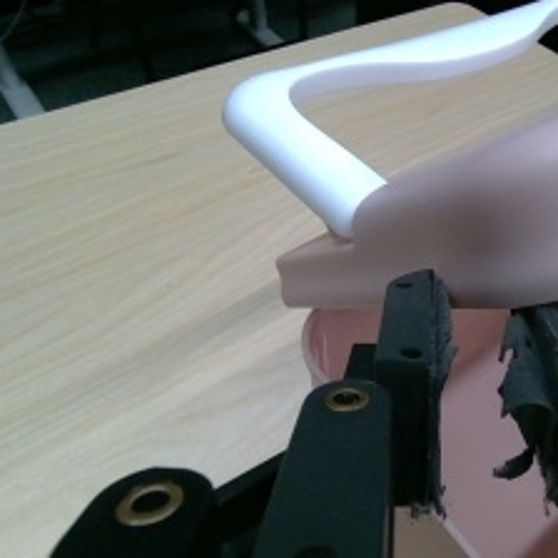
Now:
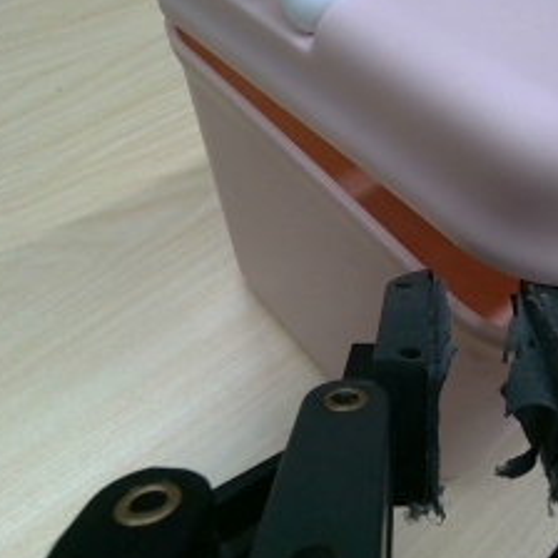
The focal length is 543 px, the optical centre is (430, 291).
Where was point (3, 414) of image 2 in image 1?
out of view
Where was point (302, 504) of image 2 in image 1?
on the gripper
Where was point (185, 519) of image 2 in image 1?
on the gripper
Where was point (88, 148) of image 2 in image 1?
[193, 343]
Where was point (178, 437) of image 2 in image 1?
out of view
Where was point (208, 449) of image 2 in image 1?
out of view
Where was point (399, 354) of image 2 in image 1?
on the gripper
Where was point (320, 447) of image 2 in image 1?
on the gripper
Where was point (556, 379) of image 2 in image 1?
on the gripper
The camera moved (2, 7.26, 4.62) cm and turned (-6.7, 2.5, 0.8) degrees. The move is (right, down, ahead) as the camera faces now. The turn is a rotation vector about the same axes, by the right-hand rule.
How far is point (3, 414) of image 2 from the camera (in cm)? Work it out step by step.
Match in image 1: out of view, so can't triangulate
Depth by eye ≈ 20.8 cm
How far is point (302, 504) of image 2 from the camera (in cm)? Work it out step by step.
Match in image 1: it moves with the camera, so can't triangulate
Depth by eye ≈ 5.5 cm
